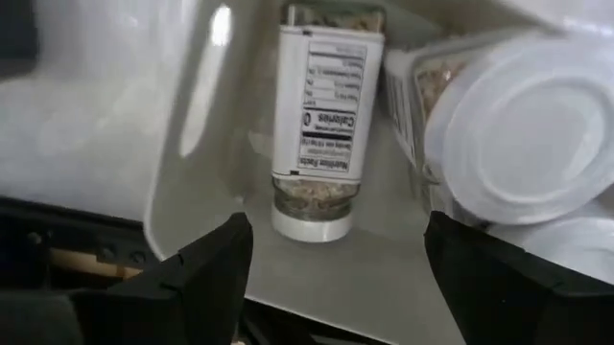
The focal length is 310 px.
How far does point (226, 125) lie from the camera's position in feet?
0.589

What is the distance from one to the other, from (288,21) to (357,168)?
0.064 meters

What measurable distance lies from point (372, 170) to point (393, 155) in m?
0.015

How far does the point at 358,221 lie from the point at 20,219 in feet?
0.686

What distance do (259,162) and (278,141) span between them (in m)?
0.063

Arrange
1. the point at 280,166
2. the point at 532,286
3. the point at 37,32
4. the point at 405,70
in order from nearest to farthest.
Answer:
the point at 532,286
the point at 405,70
the point at 280,166
the point at 37,32

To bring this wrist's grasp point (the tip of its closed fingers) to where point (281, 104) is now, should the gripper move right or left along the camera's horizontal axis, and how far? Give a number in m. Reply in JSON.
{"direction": "left", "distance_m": 0.021}

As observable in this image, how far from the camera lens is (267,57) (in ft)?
0.552

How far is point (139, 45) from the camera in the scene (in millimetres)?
164

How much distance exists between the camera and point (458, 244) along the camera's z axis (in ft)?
0.277

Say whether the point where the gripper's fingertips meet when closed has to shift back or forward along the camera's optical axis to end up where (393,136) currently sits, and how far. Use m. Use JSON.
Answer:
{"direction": "forward", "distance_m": 0.070}

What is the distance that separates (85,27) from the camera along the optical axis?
0.527 feet

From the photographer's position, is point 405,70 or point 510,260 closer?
point 510,260

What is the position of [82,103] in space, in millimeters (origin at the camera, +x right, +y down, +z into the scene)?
(-130, -41, 176)

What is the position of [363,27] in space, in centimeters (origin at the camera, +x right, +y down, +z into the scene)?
(2.0, -5.6, 11.6)

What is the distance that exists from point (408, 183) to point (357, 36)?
0.105 meters

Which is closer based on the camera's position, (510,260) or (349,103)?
(510,260)

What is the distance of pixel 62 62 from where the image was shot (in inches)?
6.59

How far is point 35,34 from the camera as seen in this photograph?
6.36 inches

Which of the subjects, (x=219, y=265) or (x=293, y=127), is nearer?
(x=219, y=265)

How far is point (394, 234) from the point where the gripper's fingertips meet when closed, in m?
0.108

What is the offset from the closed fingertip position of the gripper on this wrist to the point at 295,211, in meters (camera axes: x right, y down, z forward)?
(-0.016, -0.003, 0.030)

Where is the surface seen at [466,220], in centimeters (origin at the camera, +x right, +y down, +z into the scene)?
(4.7, 1.4, 9.3)

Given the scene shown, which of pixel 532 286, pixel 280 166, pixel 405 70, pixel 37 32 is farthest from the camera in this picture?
pixel 37 32

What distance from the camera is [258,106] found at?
177 millimetres

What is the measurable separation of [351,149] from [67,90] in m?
0.164

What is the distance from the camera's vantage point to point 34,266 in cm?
19.8
